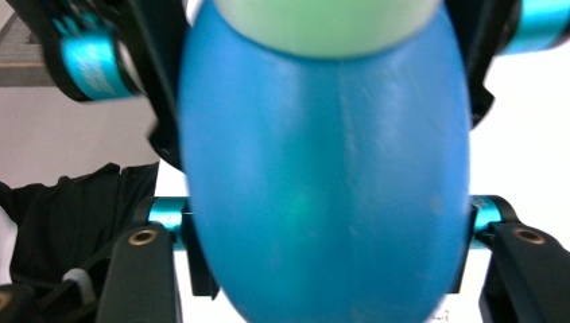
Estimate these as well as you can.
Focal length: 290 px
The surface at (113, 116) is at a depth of 118 cm.
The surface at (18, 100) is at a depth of 123 cm.
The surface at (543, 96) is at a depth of 33 cm.
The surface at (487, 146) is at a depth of 30 cm.
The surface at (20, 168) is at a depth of 107 cm.
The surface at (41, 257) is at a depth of 34 cm.
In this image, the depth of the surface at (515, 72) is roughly 35 cm.
